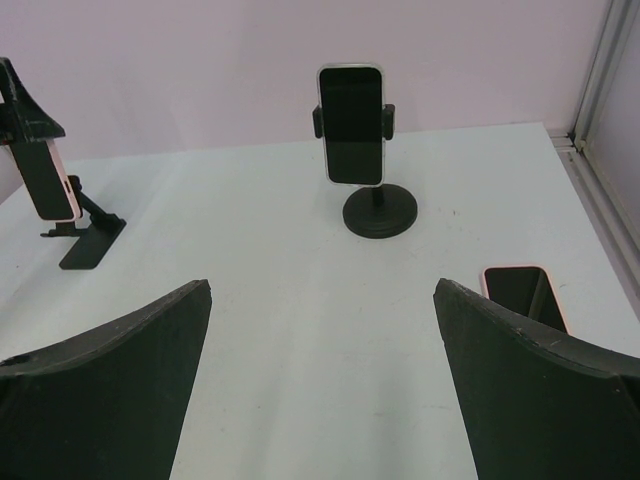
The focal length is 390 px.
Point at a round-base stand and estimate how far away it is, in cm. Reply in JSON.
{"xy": [380, 212], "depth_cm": 57.1}
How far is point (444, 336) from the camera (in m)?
0.142
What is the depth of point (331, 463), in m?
0.363
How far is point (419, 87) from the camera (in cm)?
67.8
